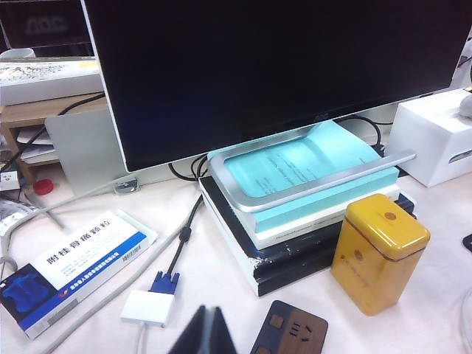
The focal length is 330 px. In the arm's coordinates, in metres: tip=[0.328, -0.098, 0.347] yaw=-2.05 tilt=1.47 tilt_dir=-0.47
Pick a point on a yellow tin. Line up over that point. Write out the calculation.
Yellow tin: pixel (382, 241)
Going straight down, the gripper lands: below the picture
Offset right in the picture ≈ 0.148 m
Offset up in the picture ≈ 0.205 m
Picture right, in the arm's axes = (cos(yaw), sin(yaw)) = (cos(-2.05), sin(-2.05)) = (-0.461, -0.887)
Picture up, in the arm's axes = (-sin(yaw), cos(yaw)) = (0.887, -0.461)
Move = offset right × picture right + offset up × picture up = 0.148 × (-0.461, -0.887) + 0.205 × (0.887, -0.461) = (0.114, -0.226) m
New position = tip + move = (0.328, -0.098) + (0.114, -0.226) = (0.442, -0.324) m
Distance to move = √(0.114² + (-0.226)²) = 0.253 m
Lined up before the move (within 0.02 m)? 0.253 ≥ 0.02, so no
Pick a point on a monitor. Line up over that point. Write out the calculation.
Monitor: pixel (203, 77)
Going straight down, the gripper lands: below the picture
Offset right in the picture ≈ -0.038 m
Offset up in the picture ≈ 0.296 m
Picture right, in the arm's axes = (cos(yaw), sin(yaw)) = (cos(-2.05), sin(-2.05)) = (-0.461, -0.887)
Picture up, in the arm's axes = (-sin(yaw), cos(yaw)) = (0.887, -0.461)
Move = offset right × picture right + offset up × picture up = -0.038 × (-0.461, -0.887) + 0.296 × (0.887, -0.461) = (0.280, -0.103) m
New position = tip + move = (0.328, -0.098) + (0.280, -0.103) = (0.608, -0.201) m
Distance to move = √(0.280² + (-0.103)²) = 0.298 m
Lined up before the move (within 0.02 m)? 0.298 ≥ 0.02, so no
